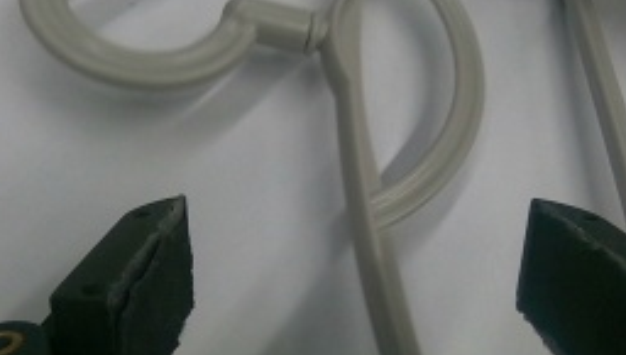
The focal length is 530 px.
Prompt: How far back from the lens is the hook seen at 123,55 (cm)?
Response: 15.6 centimeters

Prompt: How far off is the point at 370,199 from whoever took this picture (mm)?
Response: 151 millimeters

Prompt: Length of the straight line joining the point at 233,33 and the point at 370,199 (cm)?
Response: 6.7 centimeters

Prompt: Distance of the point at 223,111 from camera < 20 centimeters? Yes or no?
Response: yes

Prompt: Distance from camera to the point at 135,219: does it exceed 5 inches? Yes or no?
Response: no

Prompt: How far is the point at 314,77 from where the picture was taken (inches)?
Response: 7.0 inches

